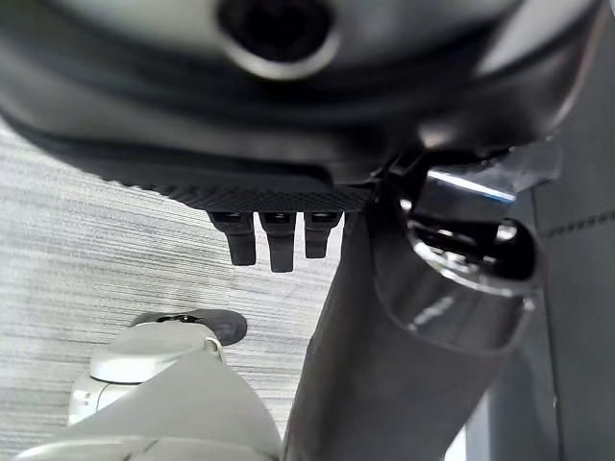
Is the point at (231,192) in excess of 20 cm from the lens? no
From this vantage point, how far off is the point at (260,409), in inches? 6.5 in
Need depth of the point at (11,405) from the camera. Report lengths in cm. 44.1 cm
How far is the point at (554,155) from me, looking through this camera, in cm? 6.9 cm
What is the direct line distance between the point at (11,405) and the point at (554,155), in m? 0.712 m
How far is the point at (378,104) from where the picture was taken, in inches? 2.2 in
